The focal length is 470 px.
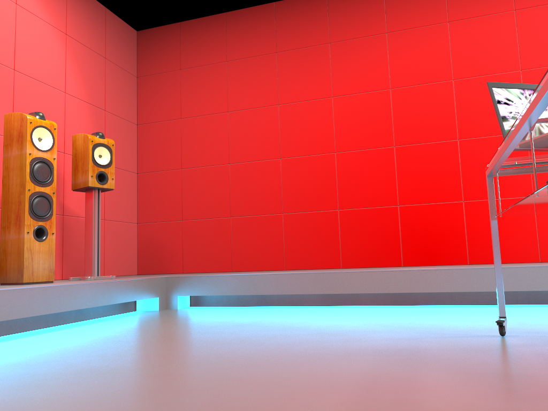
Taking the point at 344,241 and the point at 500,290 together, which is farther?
the point at 344,241

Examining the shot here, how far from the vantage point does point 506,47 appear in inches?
149

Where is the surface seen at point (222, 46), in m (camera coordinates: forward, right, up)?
(4.58, -0.50, 1.54)

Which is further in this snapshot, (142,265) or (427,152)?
(142,265)

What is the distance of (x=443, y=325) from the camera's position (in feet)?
7.37

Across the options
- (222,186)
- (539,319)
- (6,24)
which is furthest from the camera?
(222,186)

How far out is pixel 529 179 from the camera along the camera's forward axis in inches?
143

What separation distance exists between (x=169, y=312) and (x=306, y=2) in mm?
2986

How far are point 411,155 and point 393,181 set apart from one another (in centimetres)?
26

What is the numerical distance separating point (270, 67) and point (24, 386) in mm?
3597

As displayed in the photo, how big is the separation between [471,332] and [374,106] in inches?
96.7

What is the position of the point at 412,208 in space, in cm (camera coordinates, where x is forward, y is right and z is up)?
(388, 113, -2)

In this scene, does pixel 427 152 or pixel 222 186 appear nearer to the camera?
pixel 427 152

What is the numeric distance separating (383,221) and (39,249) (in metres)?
2.56

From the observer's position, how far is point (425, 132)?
3906 mm

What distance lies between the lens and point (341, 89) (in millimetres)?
4165

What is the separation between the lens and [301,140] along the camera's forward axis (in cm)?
423

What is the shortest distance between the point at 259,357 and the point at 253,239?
2645mm

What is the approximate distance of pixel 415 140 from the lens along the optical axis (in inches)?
154

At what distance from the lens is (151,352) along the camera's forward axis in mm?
1829

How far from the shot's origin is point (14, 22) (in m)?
3.41

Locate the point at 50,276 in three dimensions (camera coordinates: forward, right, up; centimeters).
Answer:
(285, -134, -43)

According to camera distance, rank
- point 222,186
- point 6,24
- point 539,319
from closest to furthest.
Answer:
1. point 539,319
2. point 6,24
3. point 222,186
